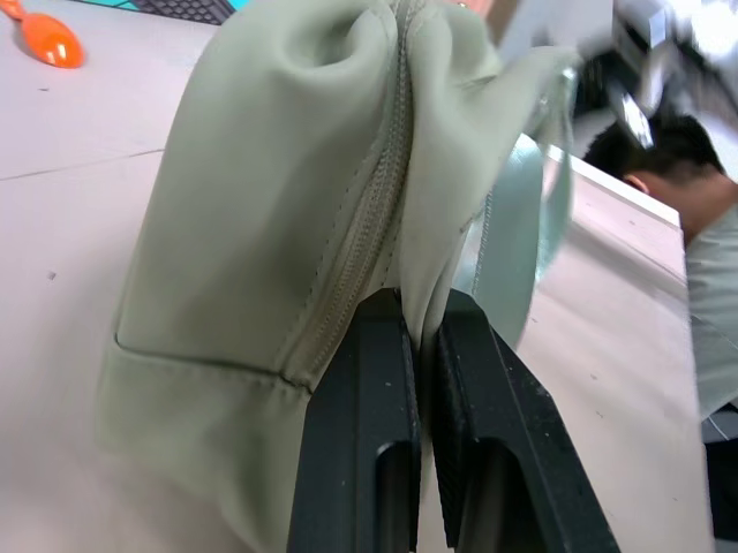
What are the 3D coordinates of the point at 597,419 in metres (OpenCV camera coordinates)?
(0.131, 0.082, 0.255)

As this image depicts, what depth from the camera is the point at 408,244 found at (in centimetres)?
8.4

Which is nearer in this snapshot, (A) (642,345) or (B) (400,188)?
(B) (400,188)

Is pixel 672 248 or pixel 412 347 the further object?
pixel 672 248

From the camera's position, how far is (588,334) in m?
0.33

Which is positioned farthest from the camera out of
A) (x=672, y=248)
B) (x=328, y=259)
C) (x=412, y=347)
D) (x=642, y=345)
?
(x=672, y=248)

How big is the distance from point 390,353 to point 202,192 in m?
0.06

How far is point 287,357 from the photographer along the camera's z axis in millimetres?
105

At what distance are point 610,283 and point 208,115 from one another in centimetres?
40.4

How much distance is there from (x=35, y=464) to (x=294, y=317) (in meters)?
0.11

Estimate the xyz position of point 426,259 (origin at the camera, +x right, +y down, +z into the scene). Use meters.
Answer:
(0.010, -0.003, 0.079)

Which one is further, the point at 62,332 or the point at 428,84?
the point at 62,332

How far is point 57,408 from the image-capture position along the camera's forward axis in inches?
6.01

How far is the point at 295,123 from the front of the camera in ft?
0.30

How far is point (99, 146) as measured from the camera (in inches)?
11.59

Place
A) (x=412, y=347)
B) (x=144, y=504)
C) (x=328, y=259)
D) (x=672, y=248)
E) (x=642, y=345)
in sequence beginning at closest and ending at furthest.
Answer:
(x=412, y=347) → (x=328, y=259) → (x=144, y=504) → (x=642, y=345) → (x=672, y=248)

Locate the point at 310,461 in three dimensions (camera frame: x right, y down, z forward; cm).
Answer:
(-0.7, 2.4, 5.8)

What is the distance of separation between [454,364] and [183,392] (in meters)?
0.08

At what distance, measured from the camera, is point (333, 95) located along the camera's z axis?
8.8cm

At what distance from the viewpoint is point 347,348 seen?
7.0 cm

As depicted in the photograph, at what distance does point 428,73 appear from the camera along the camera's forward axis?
0.09 meters

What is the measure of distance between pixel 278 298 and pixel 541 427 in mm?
63

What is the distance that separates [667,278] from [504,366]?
50.3cm
